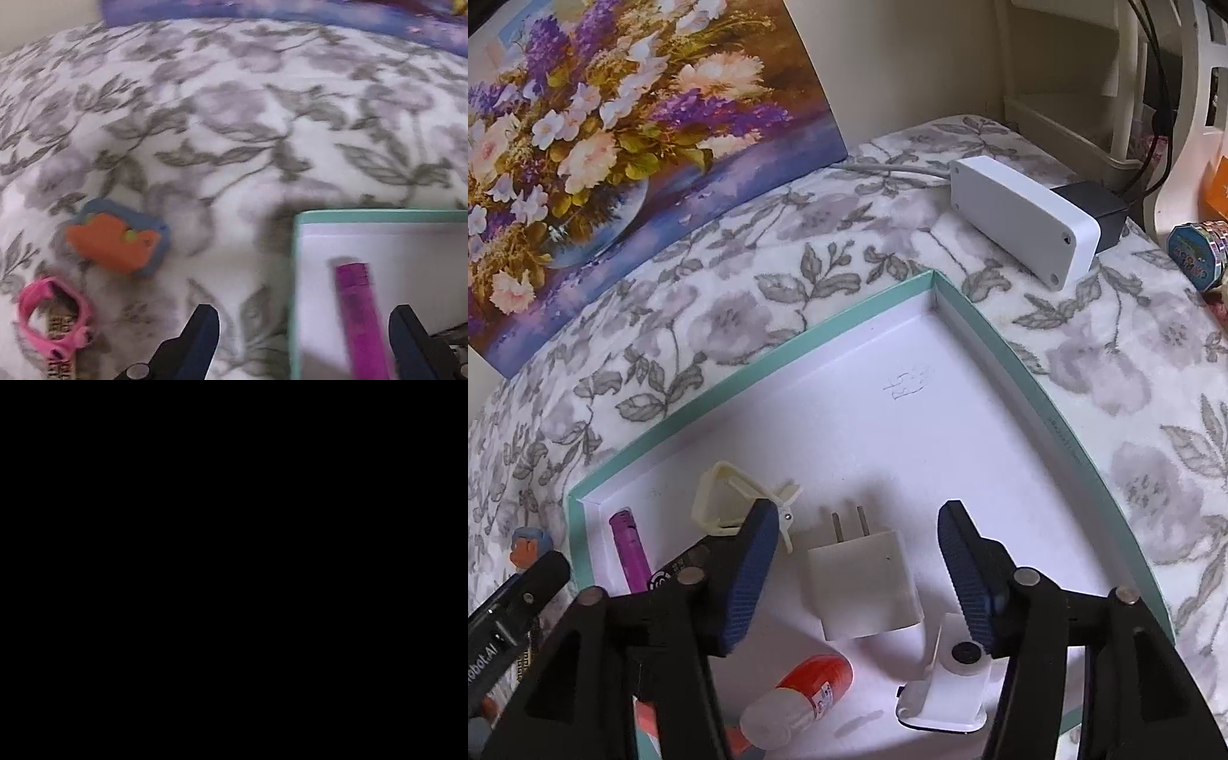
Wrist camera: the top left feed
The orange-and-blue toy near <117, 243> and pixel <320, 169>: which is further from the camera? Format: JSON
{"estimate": "pixel <320, 169>"}
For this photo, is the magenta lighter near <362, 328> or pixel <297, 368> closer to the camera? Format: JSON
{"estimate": "pixel <297, 368>"}
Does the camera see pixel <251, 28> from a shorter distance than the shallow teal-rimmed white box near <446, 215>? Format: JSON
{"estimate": false}
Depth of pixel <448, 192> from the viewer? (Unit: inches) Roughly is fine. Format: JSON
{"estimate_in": 8}
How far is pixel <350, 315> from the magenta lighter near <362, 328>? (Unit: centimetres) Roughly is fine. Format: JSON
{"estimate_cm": 1}
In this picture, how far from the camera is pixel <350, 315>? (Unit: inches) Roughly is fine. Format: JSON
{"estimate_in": 6}
